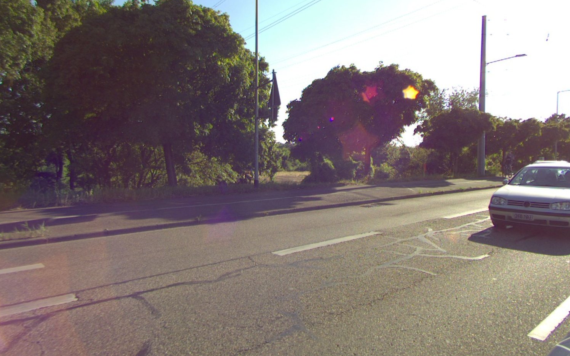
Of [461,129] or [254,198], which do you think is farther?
[461,129]

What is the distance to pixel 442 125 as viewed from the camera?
2570 centimetres

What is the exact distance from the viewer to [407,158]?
35.6 m

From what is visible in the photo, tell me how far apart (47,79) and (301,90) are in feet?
36.5

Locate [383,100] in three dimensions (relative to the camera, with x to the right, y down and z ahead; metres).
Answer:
(4.30, -3.26, 16.69)

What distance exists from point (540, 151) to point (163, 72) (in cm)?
4017

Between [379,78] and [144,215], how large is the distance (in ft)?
40.0

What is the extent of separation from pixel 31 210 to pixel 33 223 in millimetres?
1547

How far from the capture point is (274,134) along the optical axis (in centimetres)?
3410

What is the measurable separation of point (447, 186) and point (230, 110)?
10611mm

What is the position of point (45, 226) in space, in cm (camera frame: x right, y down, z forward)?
(-460, 89, 711)

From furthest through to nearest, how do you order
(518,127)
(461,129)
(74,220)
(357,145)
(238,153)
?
(518,127), (461,129), (357,145), (238,153), (74,220)

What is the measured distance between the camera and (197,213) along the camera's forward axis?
9.03m

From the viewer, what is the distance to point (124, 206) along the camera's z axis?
9.60 metres

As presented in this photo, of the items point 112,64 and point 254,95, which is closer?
point 112,64

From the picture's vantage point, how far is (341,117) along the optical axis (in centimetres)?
1721

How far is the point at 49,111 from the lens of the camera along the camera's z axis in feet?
46.2

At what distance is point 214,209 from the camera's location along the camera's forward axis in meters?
9.69

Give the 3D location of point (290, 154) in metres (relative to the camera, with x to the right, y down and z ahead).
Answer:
(0.27, -1.19, 19.94)

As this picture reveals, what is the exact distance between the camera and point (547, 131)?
37876mm

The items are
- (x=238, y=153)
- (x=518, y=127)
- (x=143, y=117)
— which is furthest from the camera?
(x=518, y=127)

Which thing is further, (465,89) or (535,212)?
(465,89)

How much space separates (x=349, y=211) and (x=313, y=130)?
7488mm
